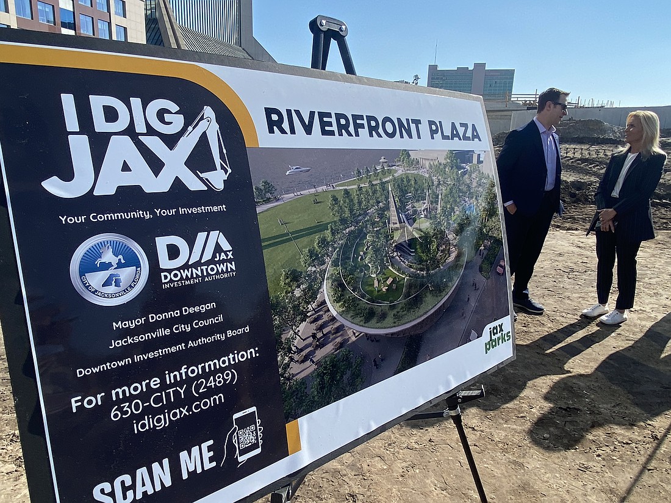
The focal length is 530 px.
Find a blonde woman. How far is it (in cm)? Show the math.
Location: (624, 213)
Endpoints: (606, 323), (645, 112)
Size in the image = sqrt((645 - 606)**2 + (323 - 112)**2) = 215 px
Actual size ~ 165.3 cm
Distance from the camera = focal length * actual size / size in the image = 530 * 165.3 / 215 = 407.5 cm
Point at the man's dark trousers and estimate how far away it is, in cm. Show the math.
Location: (527, 241)
Endpoints: (512, 297), (545, 193)
Size in the image = sqrt((545 - 512)**2 + (297 - 193)**2) = 109 px
Actual size ~ 90.6 cm
Distance from the camera = focal length * actual size / size in the image = 530 * 90.6 / 109 = 440.5 cm
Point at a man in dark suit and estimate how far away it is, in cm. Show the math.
Location: (531, 190)
Endpoints: (518, 307), (545, 91)
Size in the image = sqrt((545 - 518)**2 + (307 - 91)**2) = 218 px
Actual size ~ 169.8 cm
Distance from the camera = focal length * actual size / size in the image = 530 * 169.8 / 218 = 412.8 cm
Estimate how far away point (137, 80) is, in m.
1.469
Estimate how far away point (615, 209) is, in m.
4.065
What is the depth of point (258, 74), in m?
1.662
